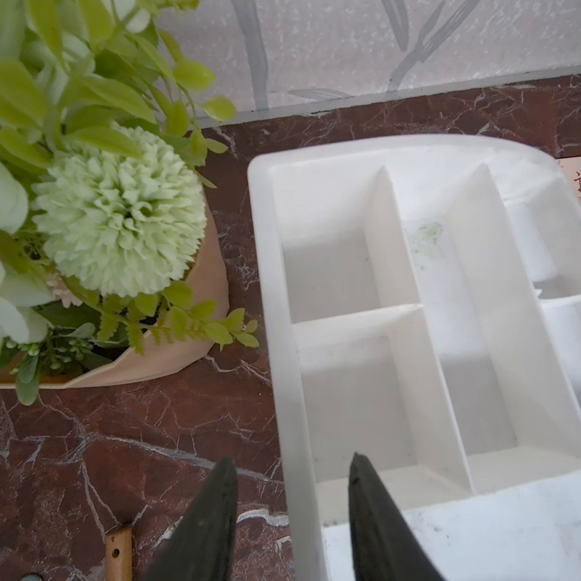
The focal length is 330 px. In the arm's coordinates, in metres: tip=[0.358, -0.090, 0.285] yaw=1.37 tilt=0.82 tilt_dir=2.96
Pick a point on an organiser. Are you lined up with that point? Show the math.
Organiser: at (460, 358)
Spot straight below the gripper: (293, 468)
Offset right in the image ≈ 0.086 m
Offset up in the image ≈ 0.041 m
Image right, in the arm's axes = (cos(yaw), sin(yaw)) = (cos(1.37), sin(1.37)) = (0.199, 0.980)
Image up, in the arm's axes = (-sin(yaw), cos(yaw)) = (-0.980, 0.199)
Move = offset right × image right + offset up × image up = 0.086 × (0.199, 0.980) + 0.041 × (-0.980, 0.199) = (-0.023, 0.092) m
Target = tip + move = (0.358, -0.090) + (-0.023, 0.092) = (0.335, 0.002) m
Distance to move = √((-0.023)² + 0.092²) = 0.095 m
Lined up (within 0.02 m)? 0.095 ≥ 0.02, so no
